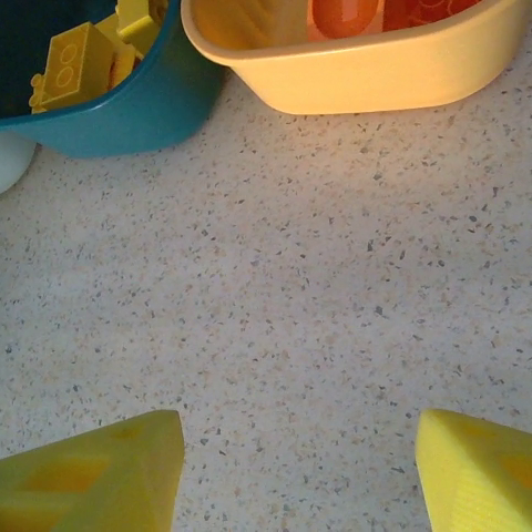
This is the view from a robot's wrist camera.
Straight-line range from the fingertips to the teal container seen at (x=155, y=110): 201 millimeters.
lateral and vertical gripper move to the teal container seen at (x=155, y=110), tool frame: Left: 76 millimeters, up: 46 millimeters.
